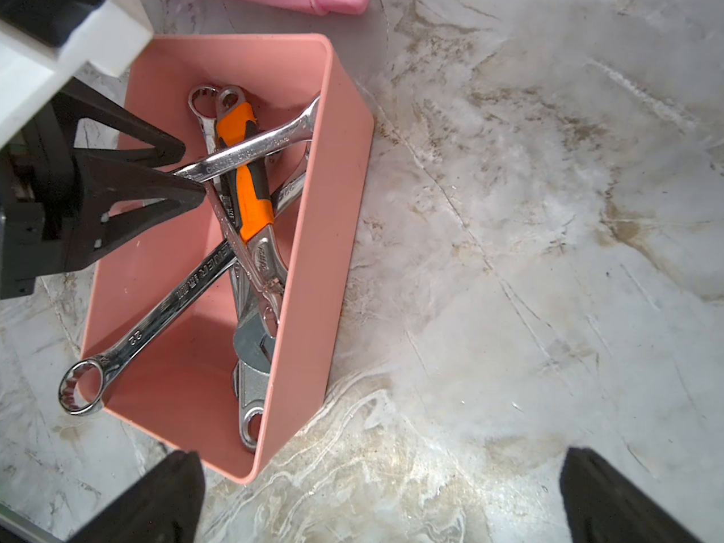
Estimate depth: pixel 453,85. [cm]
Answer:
25.4
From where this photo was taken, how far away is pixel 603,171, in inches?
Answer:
8.5
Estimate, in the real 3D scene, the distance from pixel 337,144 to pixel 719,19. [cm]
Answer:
22.2
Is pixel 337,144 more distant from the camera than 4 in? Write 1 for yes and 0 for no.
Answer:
1
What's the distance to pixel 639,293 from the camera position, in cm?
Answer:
21.0
